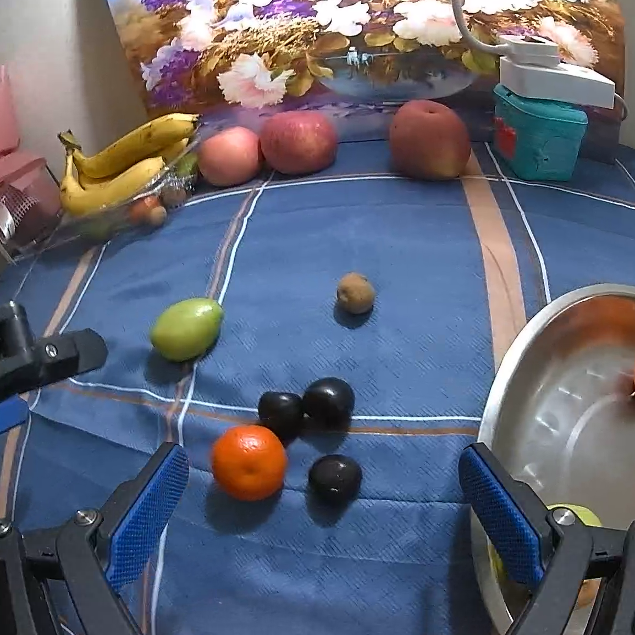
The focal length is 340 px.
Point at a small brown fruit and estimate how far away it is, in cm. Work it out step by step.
Pixel: (354, 294)
Opposite edges: (351, 313), (361, 274)
Span in pixels = sqrt((361 - 351)**2 + (313 - 274)**2) = 40 px
Actual span ~ 2.5 cm
Depth = focal length * actual span / span in pixels = 340 * 2.5 / 40 = 21.2 cm
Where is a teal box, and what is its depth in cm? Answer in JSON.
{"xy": [537, 135], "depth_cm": 20.6}
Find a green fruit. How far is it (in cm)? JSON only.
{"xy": [186, 329], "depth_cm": 20.6}
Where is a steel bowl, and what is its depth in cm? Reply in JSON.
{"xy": [565, 423], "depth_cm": 15.3}
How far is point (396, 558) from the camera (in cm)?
14.2
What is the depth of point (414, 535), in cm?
14.6
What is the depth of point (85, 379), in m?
0.241
